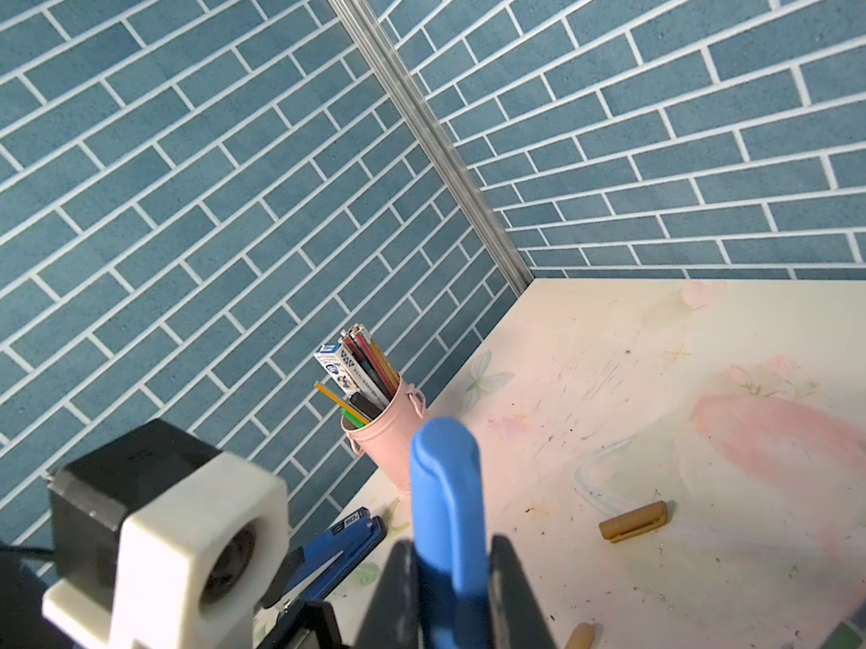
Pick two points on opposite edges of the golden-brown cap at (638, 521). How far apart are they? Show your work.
Actual size ≈ 5.9 cm
Endpoints: (602, 535), (670, 510)
Size in pixels = √((670 − 602)² + (535 − 510)²) = 72 px
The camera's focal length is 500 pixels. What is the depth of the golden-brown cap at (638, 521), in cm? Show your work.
Distance from the camera = focal length × actual size / size in pixels = 500 × 5.9 / 72 = 41.0 cm
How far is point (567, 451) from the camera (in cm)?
52.5
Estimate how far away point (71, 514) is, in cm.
11.1
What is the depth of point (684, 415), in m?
0.48
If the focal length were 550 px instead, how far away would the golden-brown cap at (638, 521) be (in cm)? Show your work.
Distance from the camera = focal length × actual size / size in pixels = 550 × 5.9 / 72 = 45.1 cm
